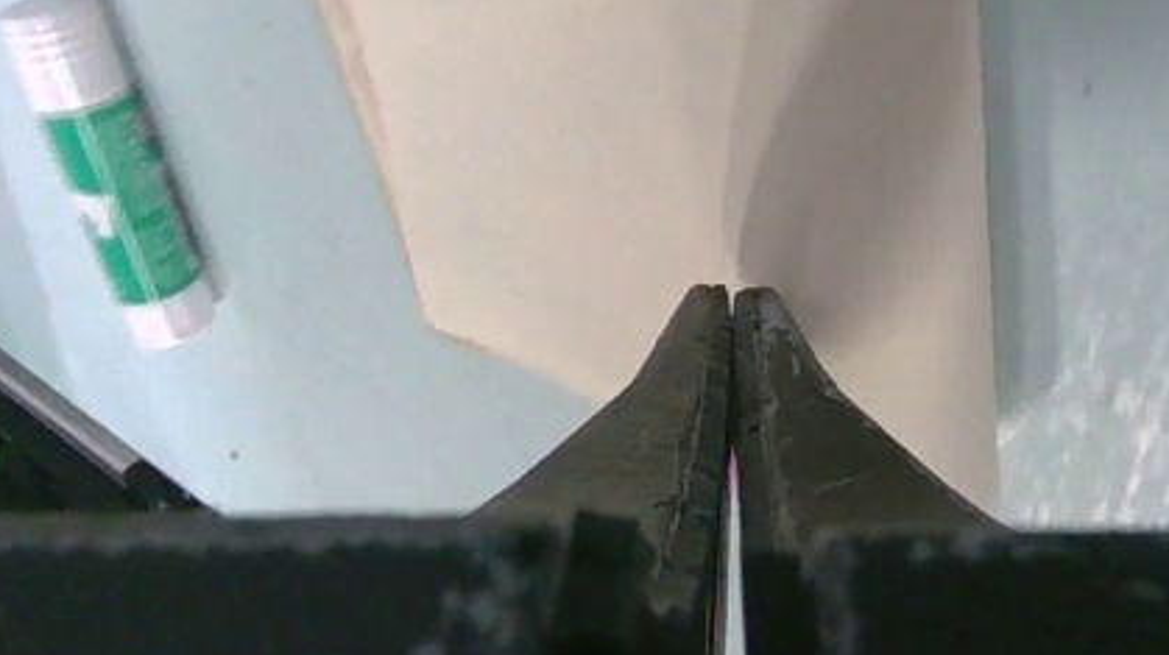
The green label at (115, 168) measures 1.9cm across.
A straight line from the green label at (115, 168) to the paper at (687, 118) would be 15.2cm long.
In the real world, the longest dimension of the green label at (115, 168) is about 4.6cm.
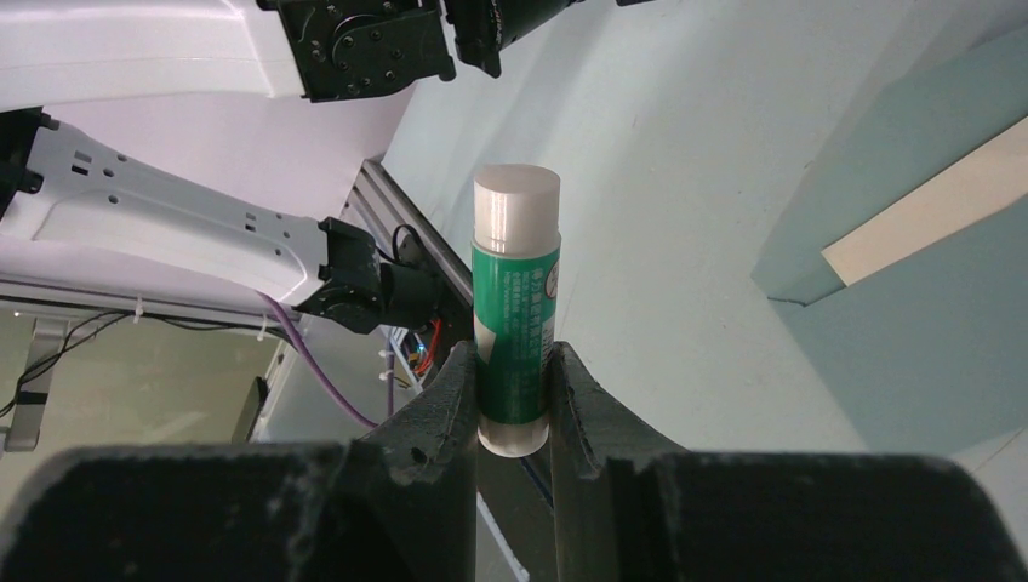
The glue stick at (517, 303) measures 1.8cm across.
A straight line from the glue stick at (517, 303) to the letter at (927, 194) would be 25.4cm long.
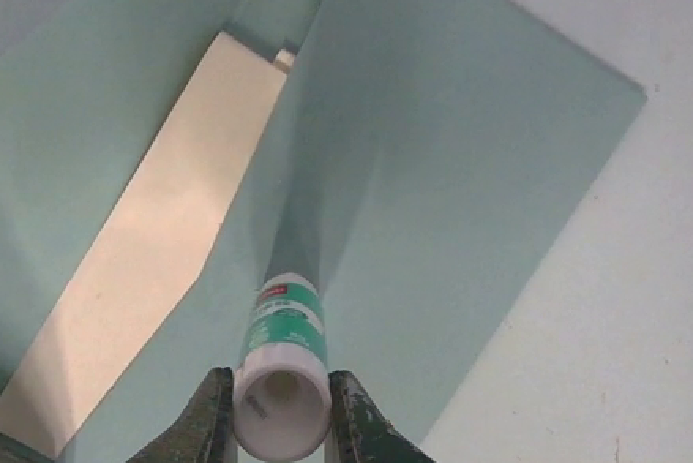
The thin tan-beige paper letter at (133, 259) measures 3.0cm across.
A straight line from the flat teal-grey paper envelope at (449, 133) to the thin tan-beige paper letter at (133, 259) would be 9.5cm long.
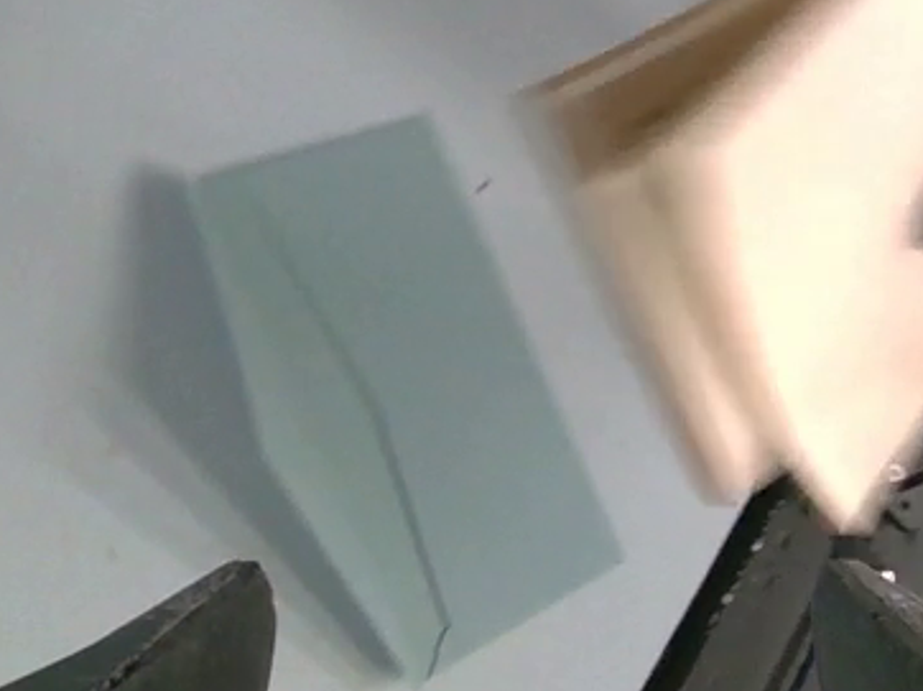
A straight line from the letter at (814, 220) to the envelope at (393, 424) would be 29.1cm long.
